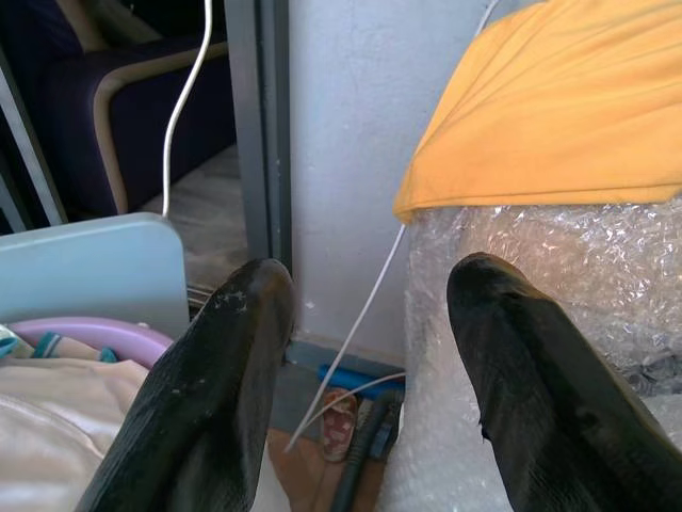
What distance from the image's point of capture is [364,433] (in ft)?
2.962

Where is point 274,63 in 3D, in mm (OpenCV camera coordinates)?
(-108, -295, 670)

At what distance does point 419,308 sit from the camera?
0.240m

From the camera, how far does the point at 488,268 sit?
93 millimetres

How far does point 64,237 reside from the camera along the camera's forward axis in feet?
1.311

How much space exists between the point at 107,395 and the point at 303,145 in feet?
1.853

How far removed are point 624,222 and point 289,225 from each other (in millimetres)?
755

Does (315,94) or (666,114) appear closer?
(666,114)

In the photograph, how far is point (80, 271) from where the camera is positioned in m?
0.414

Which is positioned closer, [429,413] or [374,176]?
[429,413]

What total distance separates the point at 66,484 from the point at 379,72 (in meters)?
0.639

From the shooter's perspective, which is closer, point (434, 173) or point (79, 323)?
point (434, 173)

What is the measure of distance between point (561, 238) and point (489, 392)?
99 millimetres

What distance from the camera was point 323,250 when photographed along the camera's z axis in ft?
2.938

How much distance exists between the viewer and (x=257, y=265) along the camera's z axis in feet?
0.308

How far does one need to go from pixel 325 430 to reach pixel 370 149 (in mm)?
586

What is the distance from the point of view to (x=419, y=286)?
23.5 cm

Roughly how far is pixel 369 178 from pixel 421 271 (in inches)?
22.78

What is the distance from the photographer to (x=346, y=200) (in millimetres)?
825

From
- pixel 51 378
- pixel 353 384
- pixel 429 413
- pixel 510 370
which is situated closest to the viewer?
pixel 510 370

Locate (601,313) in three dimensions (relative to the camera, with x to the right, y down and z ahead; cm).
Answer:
(9.6, 2.2, 16.0)

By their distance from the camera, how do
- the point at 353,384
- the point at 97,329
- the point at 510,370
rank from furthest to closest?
1. the point at 353,384
2. the point at 97,329
3. the point at 510,370

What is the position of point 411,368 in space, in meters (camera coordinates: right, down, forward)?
(0.041, 0.070, 0.263)
